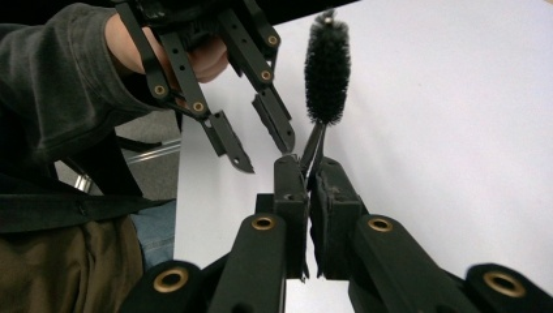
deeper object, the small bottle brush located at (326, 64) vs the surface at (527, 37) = The surface at (527, 37).
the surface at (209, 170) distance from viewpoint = 31.7 centimetres.
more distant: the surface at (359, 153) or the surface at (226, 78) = The surface at (226, 78).
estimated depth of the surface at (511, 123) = 26.4 centimetres.
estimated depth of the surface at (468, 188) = 23.5 centimetres.
